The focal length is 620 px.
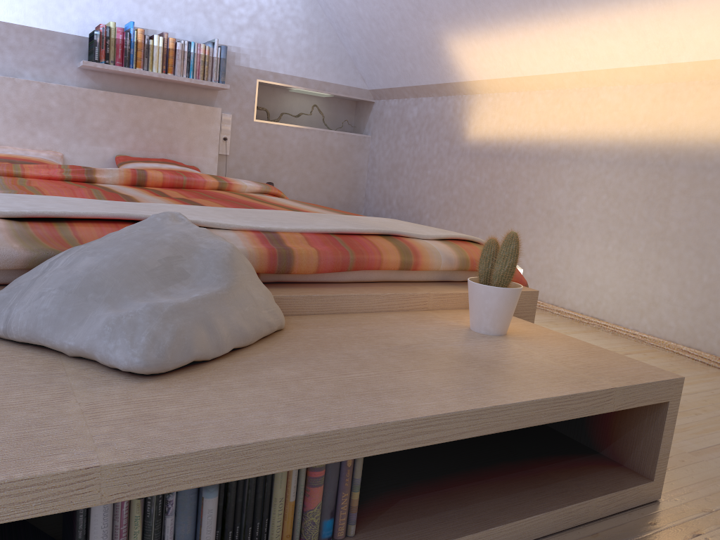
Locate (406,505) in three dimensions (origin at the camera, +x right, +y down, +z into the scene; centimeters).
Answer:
(9, 46, 122)

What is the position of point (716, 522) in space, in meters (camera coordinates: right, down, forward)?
(0.80, 0.57, 1.40)

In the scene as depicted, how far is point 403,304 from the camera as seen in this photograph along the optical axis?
5.83 ft

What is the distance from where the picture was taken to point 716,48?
264 cm

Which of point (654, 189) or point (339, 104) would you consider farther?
point (339, 104)

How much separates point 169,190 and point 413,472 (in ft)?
6.61

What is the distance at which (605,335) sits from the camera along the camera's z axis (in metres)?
3.12

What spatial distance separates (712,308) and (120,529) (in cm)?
267

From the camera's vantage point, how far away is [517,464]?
1.45 meters

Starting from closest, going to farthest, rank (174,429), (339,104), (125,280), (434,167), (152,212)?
(174,429) → (125,280) → (152,212) → (434,167) → (339,104)

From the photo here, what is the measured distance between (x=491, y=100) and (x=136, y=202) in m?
2.53

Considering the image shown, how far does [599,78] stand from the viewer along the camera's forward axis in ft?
10.5

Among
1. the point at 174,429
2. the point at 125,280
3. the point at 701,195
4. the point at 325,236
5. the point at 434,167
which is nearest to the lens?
the point at 174,429

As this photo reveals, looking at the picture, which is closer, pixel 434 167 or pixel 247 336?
pixel 247 336

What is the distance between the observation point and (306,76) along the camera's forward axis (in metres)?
4.72

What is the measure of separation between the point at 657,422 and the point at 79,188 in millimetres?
2001

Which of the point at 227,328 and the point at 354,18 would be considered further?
the point at 354,18

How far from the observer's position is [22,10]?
371 centimetres

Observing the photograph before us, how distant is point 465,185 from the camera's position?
414 cm

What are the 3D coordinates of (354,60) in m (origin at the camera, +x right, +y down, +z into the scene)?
(-0.04, -1.63, 4.86)

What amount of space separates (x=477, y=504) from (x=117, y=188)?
209 centimetres

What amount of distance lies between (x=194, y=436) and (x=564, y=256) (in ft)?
9.60

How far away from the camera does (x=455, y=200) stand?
422 cm
